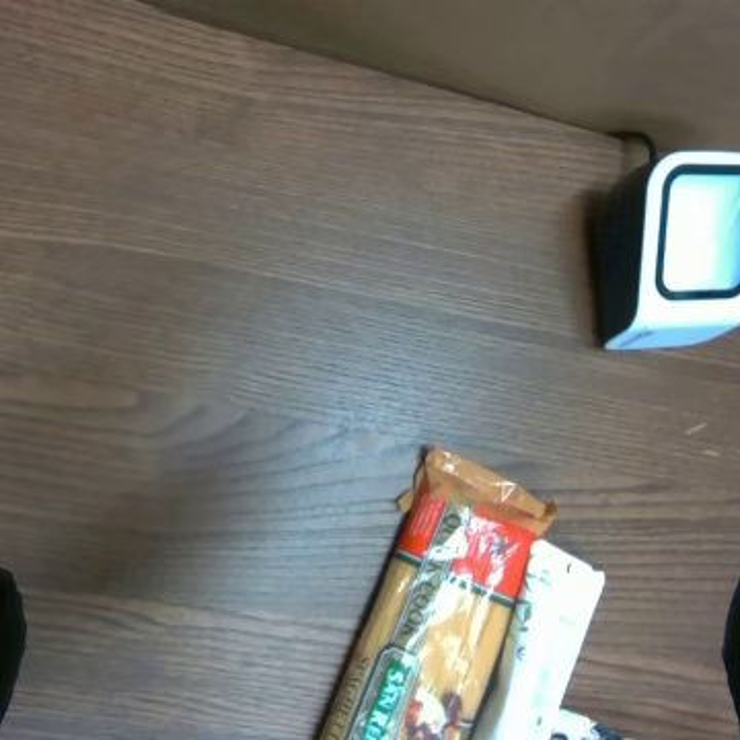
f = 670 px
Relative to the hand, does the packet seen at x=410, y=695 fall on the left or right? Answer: right
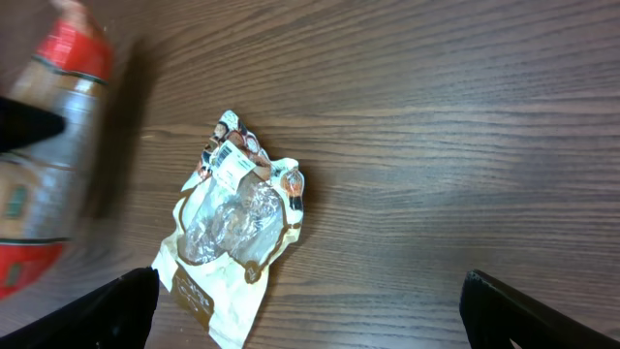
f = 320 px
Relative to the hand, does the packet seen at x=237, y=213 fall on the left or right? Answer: left
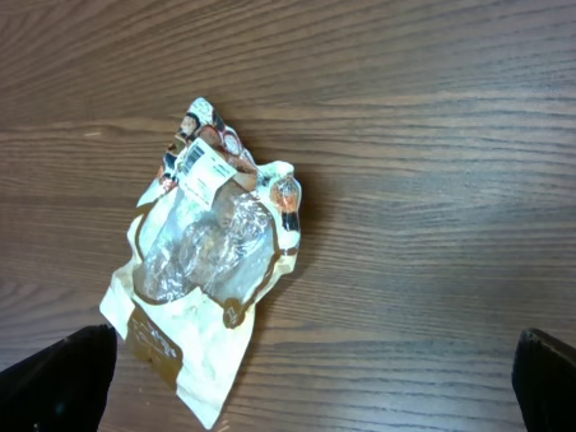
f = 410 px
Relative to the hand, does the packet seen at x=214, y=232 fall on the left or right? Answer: left
